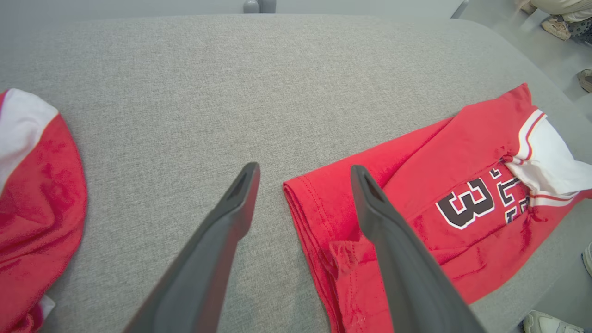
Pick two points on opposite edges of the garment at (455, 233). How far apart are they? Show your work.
Real span ≈ 16.2 cm
Endpoints: (413, 131), (482, 296)
Span in pixels = sqrt((482 - 413)^2 + (296 - 131)^2) = 179 px
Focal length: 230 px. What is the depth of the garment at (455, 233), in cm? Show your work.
Distance = focal length * real span / span in pixels = 230 * 16.2 / 179 = 20.8 cm
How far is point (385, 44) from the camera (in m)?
0.340
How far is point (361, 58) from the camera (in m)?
0.304
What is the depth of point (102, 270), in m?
0.143
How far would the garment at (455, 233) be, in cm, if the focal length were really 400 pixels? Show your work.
Distance = focal length * real span / span in pixels = 400 * 16.2 / 179 = 36.2 cm
